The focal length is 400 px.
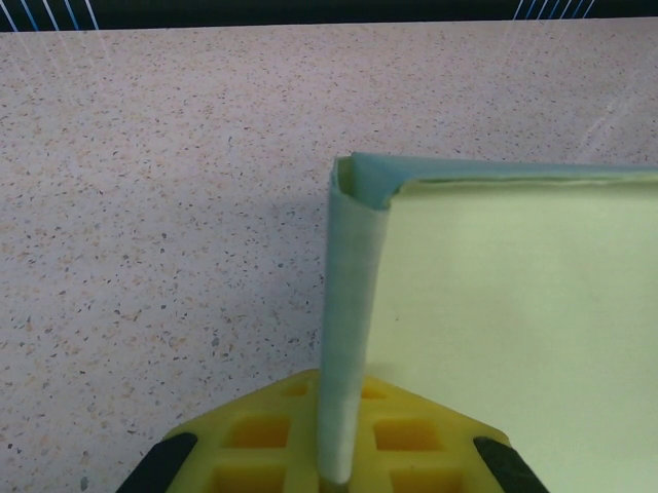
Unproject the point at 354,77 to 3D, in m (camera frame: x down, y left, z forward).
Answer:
(-0.165, -0.025, 0.390)

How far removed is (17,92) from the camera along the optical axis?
33.0 centimetres

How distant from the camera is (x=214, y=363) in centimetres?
22.0

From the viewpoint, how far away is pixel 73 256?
249 millimetres

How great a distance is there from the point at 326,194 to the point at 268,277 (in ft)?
0.266

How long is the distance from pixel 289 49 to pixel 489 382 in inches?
15.55

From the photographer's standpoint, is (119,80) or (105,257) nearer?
(105,257)

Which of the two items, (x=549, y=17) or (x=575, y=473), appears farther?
(x=549, y=17)

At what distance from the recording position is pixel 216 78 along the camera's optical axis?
367 millimetres

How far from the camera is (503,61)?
43.8cm

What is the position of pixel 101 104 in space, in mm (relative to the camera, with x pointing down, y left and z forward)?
(-119, 191, 332)

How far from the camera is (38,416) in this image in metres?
0.196

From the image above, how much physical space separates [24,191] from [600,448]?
0.343 meters

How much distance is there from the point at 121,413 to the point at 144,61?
0.318m

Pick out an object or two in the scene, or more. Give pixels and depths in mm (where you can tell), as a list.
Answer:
- box floor [524, 329]: 97 mm
- upright side wall [350, 308]

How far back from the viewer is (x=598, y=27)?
1.675ft

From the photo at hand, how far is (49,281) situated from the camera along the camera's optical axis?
237 mm

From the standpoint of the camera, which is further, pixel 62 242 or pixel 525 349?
pixel 62 242
